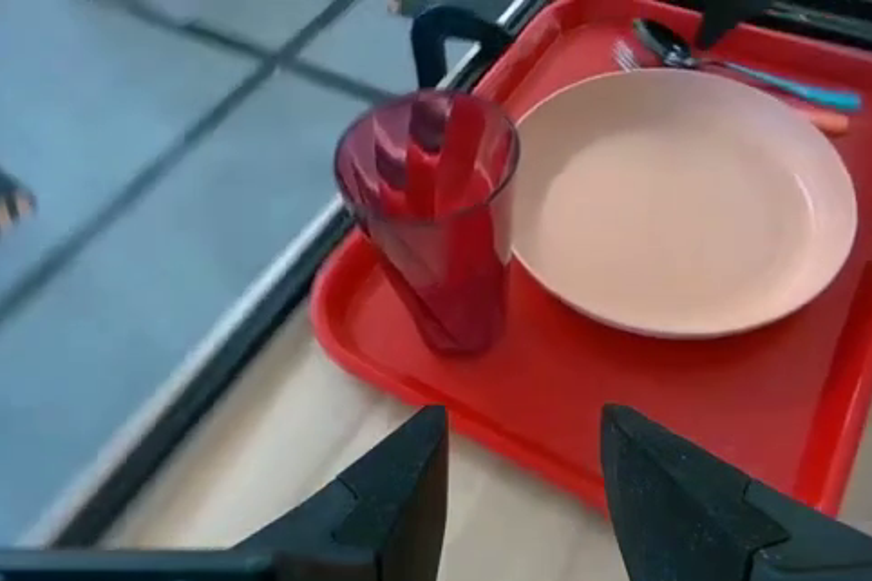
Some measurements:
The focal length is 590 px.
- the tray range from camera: 37 cm
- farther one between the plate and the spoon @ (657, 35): the spoon
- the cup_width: 8 cm
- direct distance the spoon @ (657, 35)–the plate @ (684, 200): 19 cm
